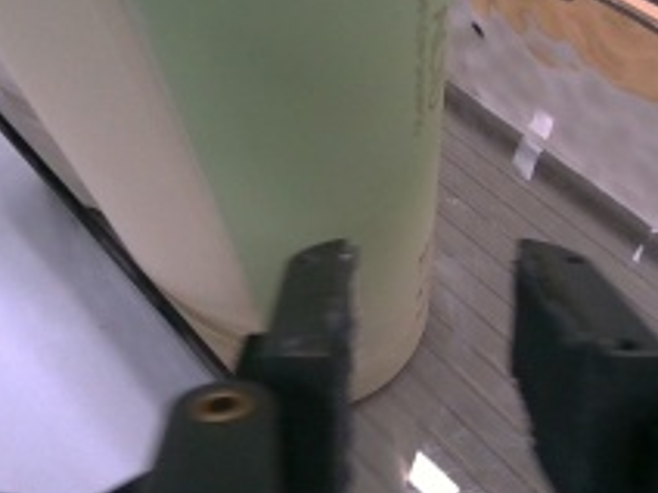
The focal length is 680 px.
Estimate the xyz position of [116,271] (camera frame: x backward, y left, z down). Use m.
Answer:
(-0.249, 0.076, 0.009)

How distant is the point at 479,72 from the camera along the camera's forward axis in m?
0.261

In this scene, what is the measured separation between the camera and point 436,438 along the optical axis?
20.5cm

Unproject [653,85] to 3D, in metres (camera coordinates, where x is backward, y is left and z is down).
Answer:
(-0.197, -0.098, -0.049)

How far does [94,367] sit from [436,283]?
11.8 centimetres

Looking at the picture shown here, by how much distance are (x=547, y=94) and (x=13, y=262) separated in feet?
0.668

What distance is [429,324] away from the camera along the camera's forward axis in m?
0.224

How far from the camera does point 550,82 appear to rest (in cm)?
23.2

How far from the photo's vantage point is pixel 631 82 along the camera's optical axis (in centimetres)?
20.2

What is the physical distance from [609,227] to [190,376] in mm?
154

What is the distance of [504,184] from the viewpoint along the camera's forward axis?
250mm

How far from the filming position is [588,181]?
0.246 m

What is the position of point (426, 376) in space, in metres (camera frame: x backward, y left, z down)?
(-0.215, -0.032, 0.042)

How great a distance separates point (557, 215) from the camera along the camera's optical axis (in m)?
0.241

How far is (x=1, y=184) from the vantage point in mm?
276
